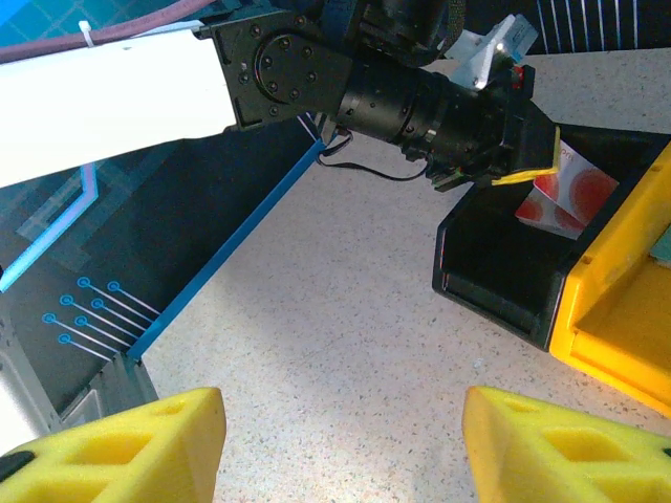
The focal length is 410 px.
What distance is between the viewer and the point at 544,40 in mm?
555

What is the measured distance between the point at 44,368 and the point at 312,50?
0.679 metres

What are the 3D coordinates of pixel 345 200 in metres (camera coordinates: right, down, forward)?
(0.012, -0.082, 0.611)

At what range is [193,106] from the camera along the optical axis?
226 millimetres

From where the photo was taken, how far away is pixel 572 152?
0.350 m

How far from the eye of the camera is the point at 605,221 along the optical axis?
0.290 metres

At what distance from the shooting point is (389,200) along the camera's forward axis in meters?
0.556

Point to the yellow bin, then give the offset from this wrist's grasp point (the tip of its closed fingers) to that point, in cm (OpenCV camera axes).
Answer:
(609,314), offset (21.2, 1.2, 22.6)

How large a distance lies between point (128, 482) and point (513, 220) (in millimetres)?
421

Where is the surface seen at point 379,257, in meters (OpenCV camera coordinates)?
(0.051, 0.002, 0.503)

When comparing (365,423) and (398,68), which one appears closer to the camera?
(398,68)

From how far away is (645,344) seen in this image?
0.297 m

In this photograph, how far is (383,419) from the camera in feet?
1.237

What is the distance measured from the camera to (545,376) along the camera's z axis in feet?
1.069

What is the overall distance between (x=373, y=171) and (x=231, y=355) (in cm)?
33.1

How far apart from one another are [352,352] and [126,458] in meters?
0.379

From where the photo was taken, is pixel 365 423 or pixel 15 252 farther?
pixel 15 252

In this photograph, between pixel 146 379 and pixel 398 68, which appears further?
pixel 146 379
